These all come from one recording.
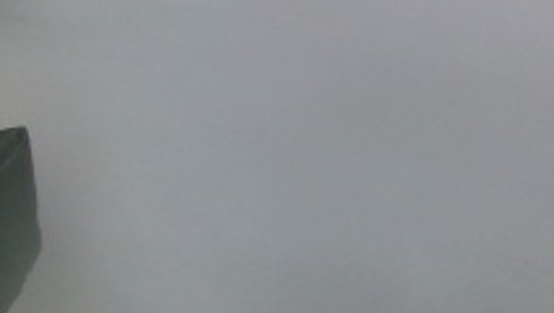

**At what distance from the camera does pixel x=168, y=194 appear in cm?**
About 21 cm

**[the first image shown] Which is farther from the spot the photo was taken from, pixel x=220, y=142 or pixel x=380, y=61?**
Pixel x=380, y=61

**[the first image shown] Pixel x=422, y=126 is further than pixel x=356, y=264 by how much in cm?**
About 6 cm

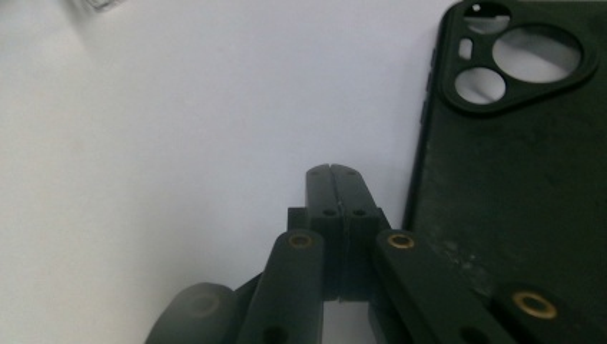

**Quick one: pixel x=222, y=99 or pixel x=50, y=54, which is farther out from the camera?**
Pixel x=50, y=54

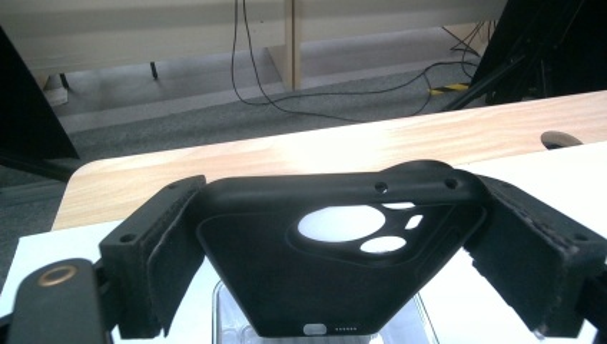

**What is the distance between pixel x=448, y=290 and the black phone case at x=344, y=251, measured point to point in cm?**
About 17 cm

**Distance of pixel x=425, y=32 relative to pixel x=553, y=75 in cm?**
About 97 cm

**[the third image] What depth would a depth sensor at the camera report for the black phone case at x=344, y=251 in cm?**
About 10 cm

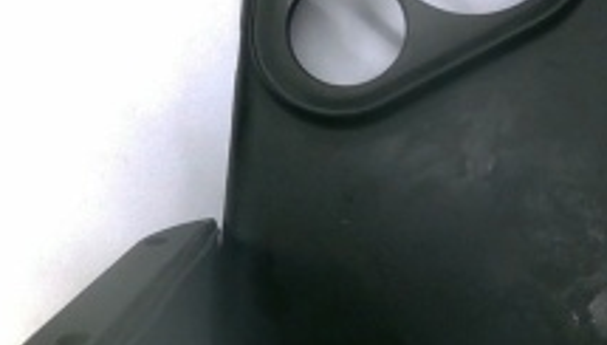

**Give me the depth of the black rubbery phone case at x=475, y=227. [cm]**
About 8 cm

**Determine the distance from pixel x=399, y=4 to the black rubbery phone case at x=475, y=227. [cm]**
About 3 cm

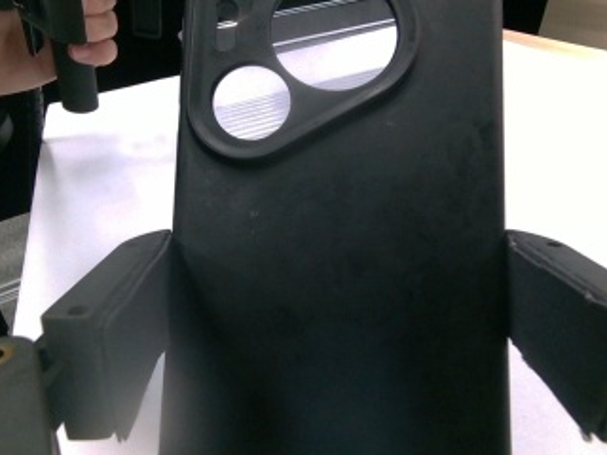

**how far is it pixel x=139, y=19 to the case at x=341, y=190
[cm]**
About 23 cm

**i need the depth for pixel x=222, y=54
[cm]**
About 8 cm

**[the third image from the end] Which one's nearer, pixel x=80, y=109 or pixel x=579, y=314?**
Pixel x=579, y=314

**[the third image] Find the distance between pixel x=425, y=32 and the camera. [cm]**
About 203 cm

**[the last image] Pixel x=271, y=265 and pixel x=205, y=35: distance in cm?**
About 5 cm

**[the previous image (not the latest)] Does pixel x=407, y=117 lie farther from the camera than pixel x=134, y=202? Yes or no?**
No

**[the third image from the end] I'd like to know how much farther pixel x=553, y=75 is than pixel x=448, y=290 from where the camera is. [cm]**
About 102 cm

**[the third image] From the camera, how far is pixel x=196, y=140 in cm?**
About 135 cm

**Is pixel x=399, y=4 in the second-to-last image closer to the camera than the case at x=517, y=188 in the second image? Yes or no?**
Yes

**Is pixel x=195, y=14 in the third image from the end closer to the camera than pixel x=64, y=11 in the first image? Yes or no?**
No

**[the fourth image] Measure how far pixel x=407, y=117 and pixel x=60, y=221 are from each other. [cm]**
About 7 cm

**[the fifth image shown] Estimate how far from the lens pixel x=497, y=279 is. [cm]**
About 8 cm

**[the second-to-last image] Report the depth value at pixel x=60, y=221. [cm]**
About 11 cm

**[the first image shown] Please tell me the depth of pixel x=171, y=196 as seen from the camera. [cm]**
About 21 cm

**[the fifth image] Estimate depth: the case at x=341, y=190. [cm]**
About 8 cm

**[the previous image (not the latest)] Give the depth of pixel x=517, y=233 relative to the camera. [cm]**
About 8 cm

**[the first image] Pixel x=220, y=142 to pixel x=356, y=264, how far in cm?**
About 8 cm

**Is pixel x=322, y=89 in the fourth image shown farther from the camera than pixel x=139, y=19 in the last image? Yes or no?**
No

